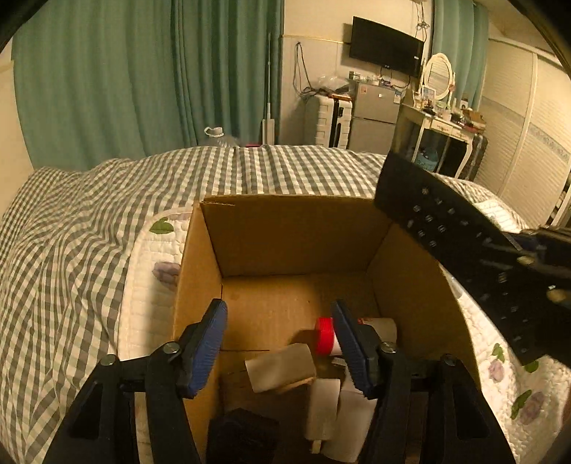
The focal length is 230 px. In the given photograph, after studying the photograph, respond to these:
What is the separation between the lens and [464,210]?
0.08m

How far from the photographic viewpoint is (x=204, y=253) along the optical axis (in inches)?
6.85

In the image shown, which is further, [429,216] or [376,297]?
[376,297]

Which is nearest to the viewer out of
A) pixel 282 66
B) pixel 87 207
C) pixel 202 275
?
pixel 202 275

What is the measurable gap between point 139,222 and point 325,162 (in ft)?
1.02

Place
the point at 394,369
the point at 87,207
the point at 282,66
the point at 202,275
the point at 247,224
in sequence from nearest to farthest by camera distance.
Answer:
the point at 394,369 → the point at 202,275 → the point at 247,224 → the point at 87,207 → the point at 282,66

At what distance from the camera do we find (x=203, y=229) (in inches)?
7.06

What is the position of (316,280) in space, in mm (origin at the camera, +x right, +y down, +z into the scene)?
(35, 54, 248)

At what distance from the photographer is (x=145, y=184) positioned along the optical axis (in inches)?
12.52

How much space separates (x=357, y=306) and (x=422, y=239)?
0.14 metres

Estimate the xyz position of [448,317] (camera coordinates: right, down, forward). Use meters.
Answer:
(0.124, 0.062, 0.129)

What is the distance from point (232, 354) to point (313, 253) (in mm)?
128

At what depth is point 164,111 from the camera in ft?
4.53

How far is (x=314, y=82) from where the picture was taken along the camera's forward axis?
5.315ft

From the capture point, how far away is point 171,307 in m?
0.19

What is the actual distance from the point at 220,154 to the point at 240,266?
0.883 ft

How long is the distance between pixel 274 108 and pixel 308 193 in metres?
1.84

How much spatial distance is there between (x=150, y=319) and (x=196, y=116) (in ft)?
6.84

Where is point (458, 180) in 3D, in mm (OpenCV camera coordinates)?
(491, -155, 493)

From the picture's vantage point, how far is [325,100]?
4.586ft

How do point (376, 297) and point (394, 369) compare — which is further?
point (376, 297)

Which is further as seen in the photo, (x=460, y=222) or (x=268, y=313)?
(x=268, y=313)

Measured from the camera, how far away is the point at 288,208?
18.9 centimetres
